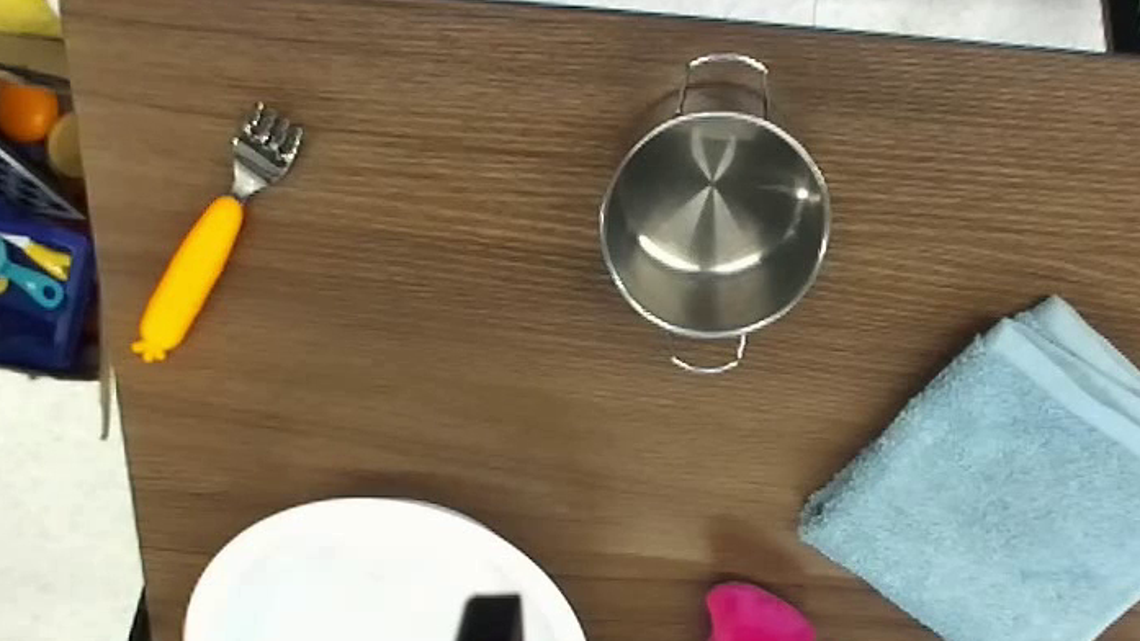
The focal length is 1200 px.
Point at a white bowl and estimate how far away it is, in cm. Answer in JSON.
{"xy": [334, 607], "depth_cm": 66.1}
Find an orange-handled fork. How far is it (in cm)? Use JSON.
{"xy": [197, 264], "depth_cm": 57.0}
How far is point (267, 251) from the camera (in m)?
0.58
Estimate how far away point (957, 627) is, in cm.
63.0
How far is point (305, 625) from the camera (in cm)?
66.1
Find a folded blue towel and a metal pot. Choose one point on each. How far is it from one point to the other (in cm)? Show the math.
Folded blue towel: at (1039, 496), depth ≈ 57.8 cm
Metal pot: at (715, 223), depth ≈ 54.7 cm
Offset across the image ≈ 20.1 cm
Depth offset = 57.8 - 54.7 = 3.1 cm
Straight-line distance = sqrt(offset across the image^2 + depth offset^2) = sqrt(20.1^2 + 3.1^2) = 20.3 cm
